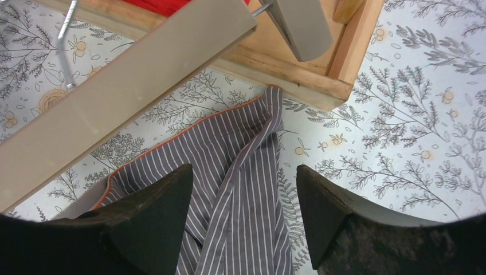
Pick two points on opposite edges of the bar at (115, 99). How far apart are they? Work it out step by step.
Actual span: about 2.7 cm
Edge pixels: (97, 73), (131, 120)
Span in the image = sqrt((131 - 97)^2 + (120 - 73)^2) = 58 px
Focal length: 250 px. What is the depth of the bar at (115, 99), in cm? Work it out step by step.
Depth = focal length * actual span / span in the image = 250 * 2.7 / 58 = 11.6 cm
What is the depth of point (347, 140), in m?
0.266
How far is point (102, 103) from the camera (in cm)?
12.2
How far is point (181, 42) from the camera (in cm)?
12.0
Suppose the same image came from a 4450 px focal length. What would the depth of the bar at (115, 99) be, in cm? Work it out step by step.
Depth = focal length * actual span / span in the image = 4450 * 2.7 / 58 = 207.2 cm
